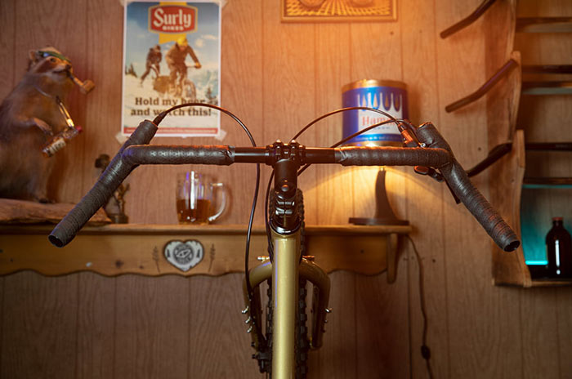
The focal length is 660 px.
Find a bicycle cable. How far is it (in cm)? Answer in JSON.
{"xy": [256, 189], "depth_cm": 102.9}
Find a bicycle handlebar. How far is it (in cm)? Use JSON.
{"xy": [268, 156], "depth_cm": 89.0}
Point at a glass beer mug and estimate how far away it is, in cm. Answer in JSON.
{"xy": [198, 198], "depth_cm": 171.4}
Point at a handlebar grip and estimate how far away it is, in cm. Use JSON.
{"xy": [469, 193], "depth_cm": 88.1}
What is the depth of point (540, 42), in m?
1.921
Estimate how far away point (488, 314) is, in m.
1.829
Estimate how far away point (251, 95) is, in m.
1.891
